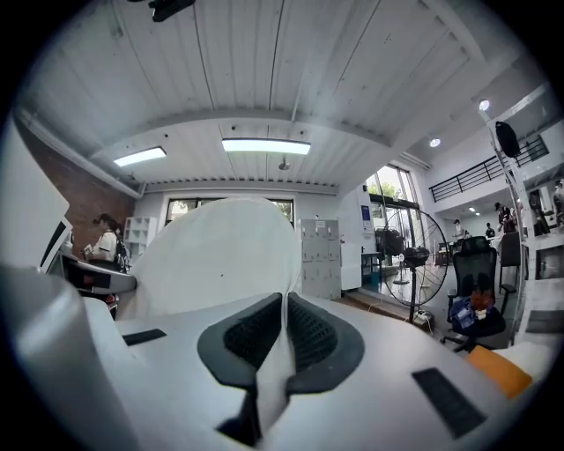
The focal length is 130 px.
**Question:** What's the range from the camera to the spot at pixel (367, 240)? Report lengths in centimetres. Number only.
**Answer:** 383.7

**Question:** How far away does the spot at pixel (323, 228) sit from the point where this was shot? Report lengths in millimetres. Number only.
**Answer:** 3136

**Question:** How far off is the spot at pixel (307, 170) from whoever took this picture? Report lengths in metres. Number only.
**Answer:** 3.044

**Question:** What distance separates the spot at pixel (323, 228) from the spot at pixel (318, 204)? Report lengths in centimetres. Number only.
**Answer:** 95.2

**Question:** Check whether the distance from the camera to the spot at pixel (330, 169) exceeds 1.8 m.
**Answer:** Yes

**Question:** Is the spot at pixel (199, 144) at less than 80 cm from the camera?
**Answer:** No

